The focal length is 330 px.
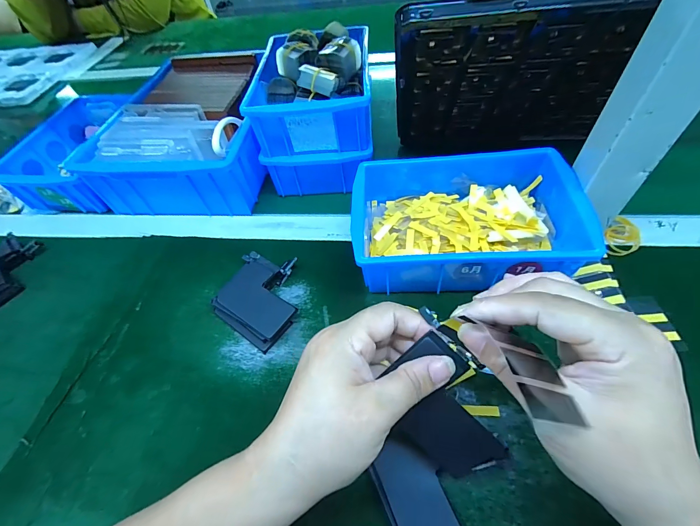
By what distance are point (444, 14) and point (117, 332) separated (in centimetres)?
39.6

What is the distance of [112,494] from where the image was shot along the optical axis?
0.24m

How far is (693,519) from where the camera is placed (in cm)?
12.5

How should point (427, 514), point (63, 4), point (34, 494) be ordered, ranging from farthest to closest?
1. point (63, 4)
2. point (34, 494)
3. point (427, 514)

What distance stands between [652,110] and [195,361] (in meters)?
0.41

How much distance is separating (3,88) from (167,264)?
80.5 cm

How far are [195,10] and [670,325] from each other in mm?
1396

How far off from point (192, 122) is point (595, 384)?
46.4 cm

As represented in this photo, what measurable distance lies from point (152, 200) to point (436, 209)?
345 millimetres

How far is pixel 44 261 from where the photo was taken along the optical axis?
0.41m

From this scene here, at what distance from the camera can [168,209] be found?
0.42 m

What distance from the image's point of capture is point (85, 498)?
0.24 metres

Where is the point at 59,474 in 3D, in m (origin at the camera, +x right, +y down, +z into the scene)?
(-0.225, 0.164, 0.256)

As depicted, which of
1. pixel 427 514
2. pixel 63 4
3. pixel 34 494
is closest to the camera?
pixel 427 514

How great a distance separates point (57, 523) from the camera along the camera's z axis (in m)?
0.24

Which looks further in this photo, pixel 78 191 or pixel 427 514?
pixel 78 191

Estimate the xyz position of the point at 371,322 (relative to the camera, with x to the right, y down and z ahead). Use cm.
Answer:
(1.2, 3.2, 18.0)

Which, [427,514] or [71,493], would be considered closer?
[427,514]

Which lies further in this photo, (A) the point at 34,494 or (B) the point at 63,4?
(B) the point at 63,4

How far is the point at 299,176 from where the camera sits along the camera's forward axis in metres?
0.40

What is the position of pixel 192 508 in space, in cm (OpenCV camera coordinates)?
(-7.6, 11.9, 15.9)

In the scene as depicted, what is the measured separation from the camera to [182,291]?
0.35m

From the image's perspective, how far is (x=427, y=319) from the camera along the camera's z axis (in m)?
0.19
